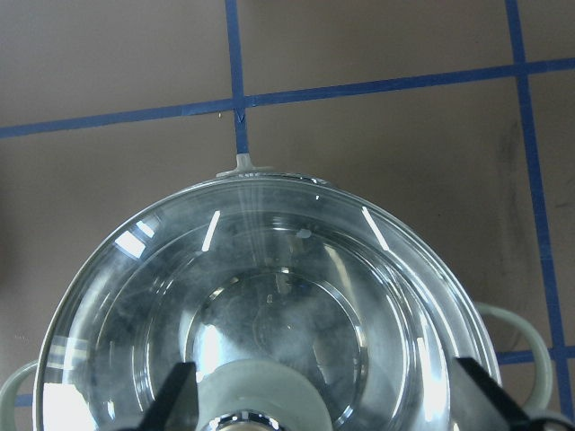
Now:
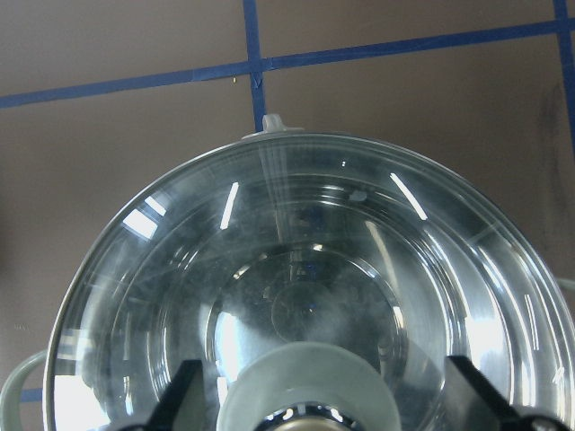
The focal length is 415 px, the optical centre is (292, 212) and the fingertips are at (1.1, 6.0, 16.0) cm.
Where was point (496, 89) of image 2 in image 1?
[459, 126]
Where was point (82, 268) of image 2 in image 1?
[73, 283]
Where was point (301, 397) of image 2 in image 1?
[246, 405]
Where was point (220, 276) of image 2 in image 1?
[200, 293]
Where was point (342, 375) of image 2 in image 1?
[279, 389]
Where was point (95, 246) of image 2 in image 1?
[87, 263]
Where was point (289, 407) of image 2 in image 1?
[235, 412]
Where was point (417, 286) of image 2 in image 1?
[377, 309]
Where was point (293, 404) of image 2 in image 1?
[238, 410]
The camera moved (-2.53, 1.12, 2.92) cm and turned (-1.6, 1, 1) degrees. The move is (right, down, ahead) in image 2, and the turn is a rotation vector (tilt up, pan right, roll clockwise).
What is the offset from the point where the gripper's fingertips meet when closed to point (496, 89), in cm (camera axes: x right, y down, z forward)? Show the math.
Same point in image 1: (459, 126)
Lens distortion: small
Corrected for the turn = (459, 126) rotated by (1.6, -1, -1) degrees = (450, 112)
Disparity in x = 450 - 496 = -46 px
Pixels from centre = 450 - 292 = 158 px
Depth = (focal length * move right - pixels from centre * move ahead) / disparity = (415 * (-2.53) - 158 * 2.92) / (-46) = (-1049.95 - 461.36) / (-46) = -1511.31 / (-46) = 32.9 cm
Right of the camera = (x - centre x) * depth / focal length = (496 - 292) * 32.9 / 415 = 16.2 cm
Down from the camera = (y - centre y) * depth / focal length = (89 - 212) * 32.9 / 415 = -9.8 cm
Offset = (right, down, depth) - fingertips = (16.2, -9.8, 32.9) - (1.1, 6.0, 16.0) = (15.1, -15.8, 16.9) cm
Between the fingers? no
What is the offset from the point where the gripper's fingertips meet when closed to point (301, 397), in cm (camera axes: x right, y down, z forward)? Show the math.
Same point in image 1: (246, 405)
Lens distortion: small
Corrected for the turn = (246, 405) rotated by (1.6, -1, -1) degrees = (243, 392)
Disparity in x = 243 - 301 = -58 px
Pixels from centre = 243 - 292 = -49 px
Depth = (focal length * move right - pixels from centre * move ahead) / disparity = (415 * (-2.53) - (-49) * 2.92) / (-58) = (-1049.95 - (-143.08)) / (-58) = -906.87 / (-58) = 15.6 cm
Right of the camera = (x - centre x) * depth / focal length = (301 - 292) * 15.6 / 415 = 0.3 cm
Down from the camera = (y - centre y) * depth / focal length = (397 - 212) * 15.6 / 415 = 7.0 cm
Offset = (right, down, depth) - fingertips = (0.3, 7.0, 15.6) - (1.1, 6.0, 16.0) = (-0.8, 1.0, -0.4) cm
Between the fingers? yes
